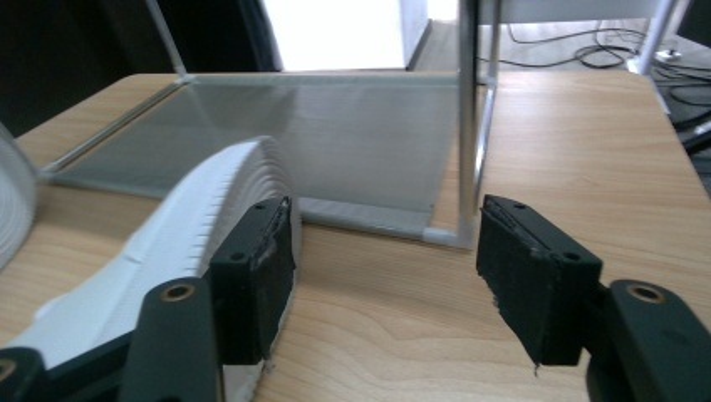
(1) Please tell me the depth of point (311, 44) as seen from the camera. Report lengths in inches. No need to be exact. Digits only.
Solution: 75
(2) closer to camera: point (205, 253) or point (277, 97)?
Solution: point (205, 253)
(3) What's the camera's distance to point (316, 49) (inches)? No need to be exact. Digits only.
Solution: 76
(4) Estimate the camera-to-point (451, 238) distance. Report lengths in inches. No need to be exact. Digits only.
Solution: 10
